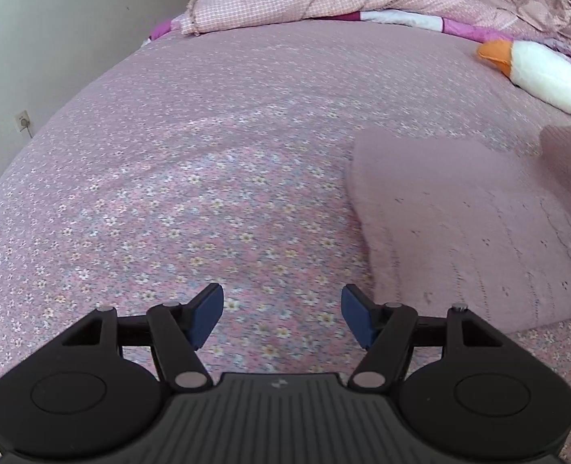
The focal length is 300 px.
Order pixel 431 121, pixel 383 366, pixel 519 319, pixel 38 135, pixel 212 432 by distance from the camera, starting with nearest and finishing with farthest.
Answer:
pixel 212 432 → pixel 383 366 → pixel 519 319 → pixel 431 121 → pixel 38 135

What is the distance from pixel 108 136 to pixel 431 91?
55.4cm

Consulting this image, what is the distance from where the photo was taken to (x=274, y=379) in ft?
0.204

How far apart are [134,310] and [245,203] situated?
5.75 inches

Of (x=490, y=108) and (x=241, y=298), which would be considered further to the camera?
(x=490, y=108)

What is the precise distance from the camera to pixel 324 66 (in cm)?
51.8

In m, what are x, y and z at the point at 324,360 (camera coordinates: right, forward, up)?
(0.028, 0.200, -0.091)

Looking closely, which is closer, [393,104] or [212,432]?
[212,432]

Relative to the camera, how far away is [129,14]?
5.878 feet

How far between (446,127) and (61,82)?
2.166m

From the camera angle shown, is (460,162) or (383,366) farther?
(460,162)

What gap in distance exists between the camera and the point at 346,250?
254 millimetres

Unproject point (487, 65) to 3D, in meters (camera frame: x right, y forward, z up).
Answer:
(0.532, 0.570, 0.428)

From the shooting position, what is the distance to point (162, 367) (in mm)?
64

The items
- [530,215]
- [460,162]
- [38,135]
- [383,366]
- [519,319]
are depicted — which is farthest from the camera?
[38,135]

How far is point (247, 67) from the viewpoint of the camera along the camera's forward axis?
53.6 centimetres

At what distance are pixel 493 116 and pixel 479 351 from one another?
19.82 inches

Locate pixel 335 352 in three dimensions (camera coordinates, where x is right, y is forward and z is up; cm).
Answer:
(3.6, 20.3, -8.6)

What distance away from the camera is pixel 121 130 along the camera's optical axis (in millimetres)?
420

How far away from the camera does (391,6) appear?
2.598 feet

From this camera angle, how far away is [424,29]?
2.590ft

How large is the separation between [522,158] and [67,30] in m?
2.394

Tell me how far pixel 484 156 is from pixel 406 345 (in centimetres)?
35.9
